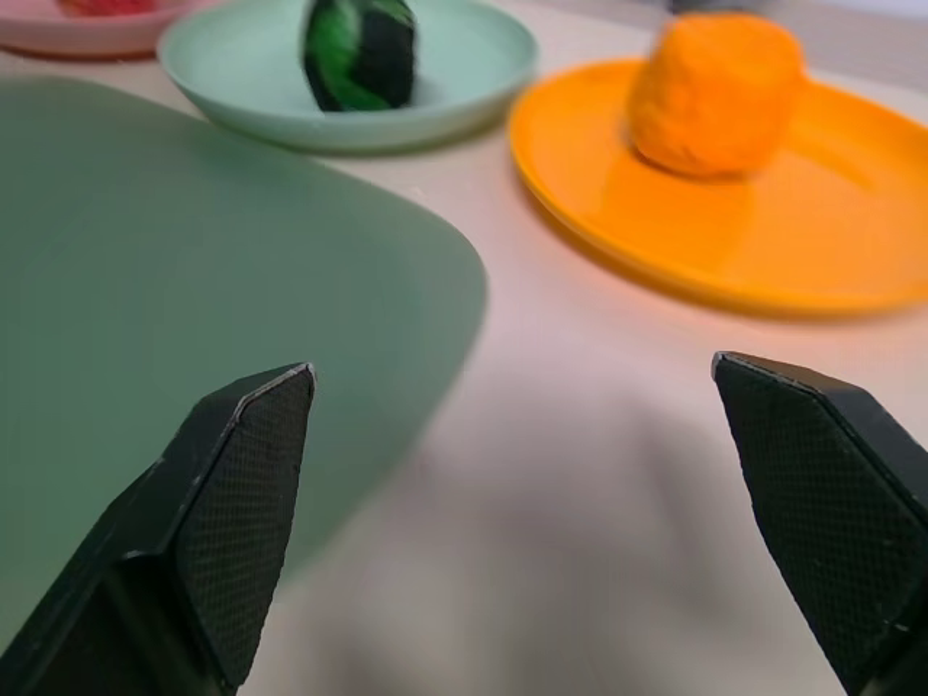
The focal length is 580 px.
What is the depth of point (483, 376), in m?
0.174
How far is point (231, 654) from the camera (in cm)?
6.7
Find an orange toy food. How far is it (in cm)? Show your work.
Location: (717, 90)
Endpoints: (645, 67), (788, 121)
Size in the image = sqrt((788 - 645)**2 + (121 - 67)**2) = 153 px
Real size ~ 6.5 cm
Depth = focal length * real size / size in the image = 580 * 6.5 / 153 = 24.6 cm
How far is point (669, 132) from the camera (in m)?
0.237
